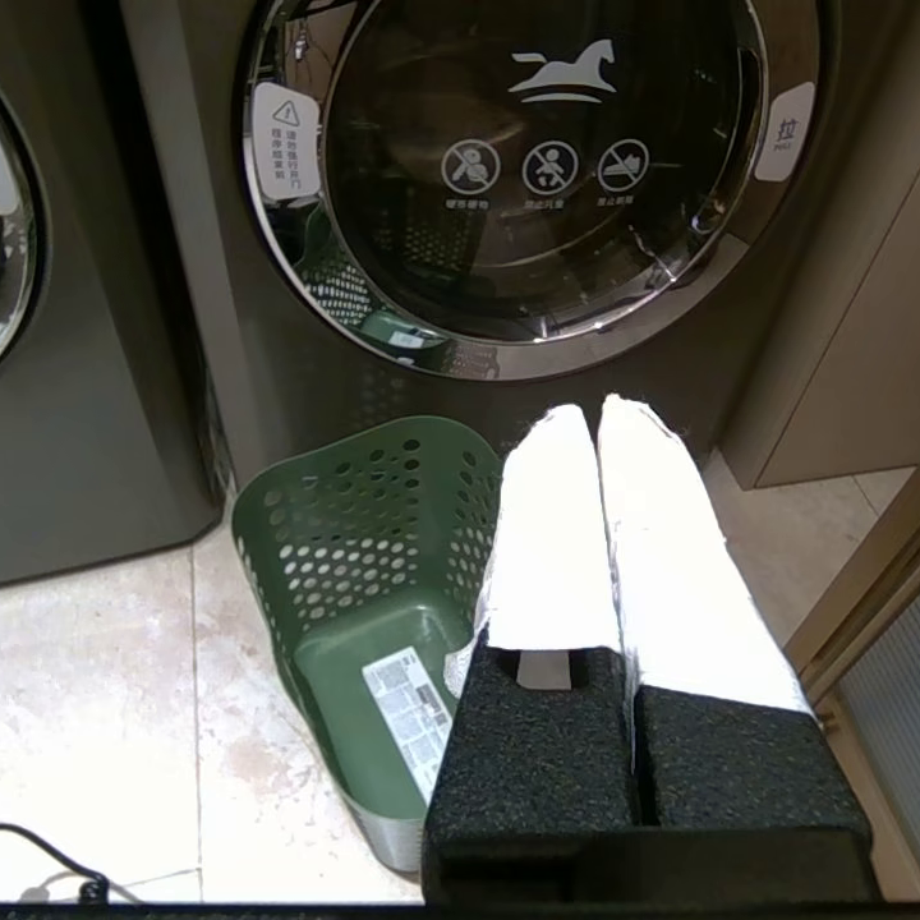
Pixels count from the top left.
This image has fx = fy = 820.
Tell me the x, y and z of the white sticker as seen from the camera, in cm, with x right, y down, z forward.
(-18.5, -27.4, 64.6)
